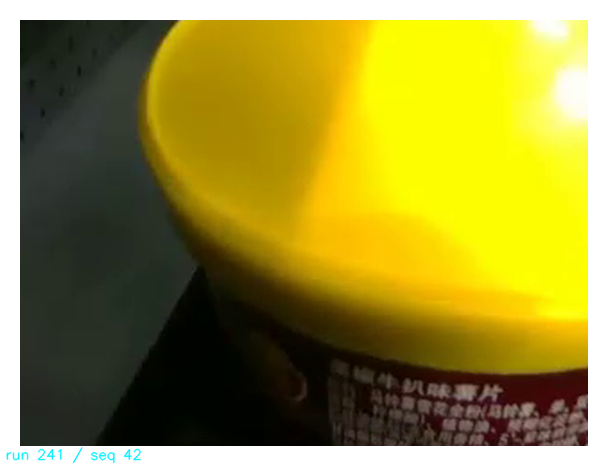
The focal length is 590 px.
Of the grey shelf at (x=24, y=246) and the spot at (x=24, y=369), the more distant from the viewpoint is the grey shelf at (x=24, y=246).
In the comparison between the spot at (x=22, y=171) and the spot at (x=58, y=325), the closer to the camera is the spot at (x=58, y=325).
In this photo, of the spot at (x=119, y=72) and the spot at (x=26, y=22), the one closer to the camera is the spot at (x=26, y=22).
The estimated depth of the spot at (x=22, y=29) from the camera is 36.9 cm.
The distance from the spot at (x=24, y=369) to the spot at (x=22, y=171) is 14.4 cm.
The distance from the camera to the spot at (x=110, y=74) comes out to 45.6 cm.
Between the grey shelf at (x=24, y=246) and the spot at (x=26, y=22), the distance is 13.7 cm.
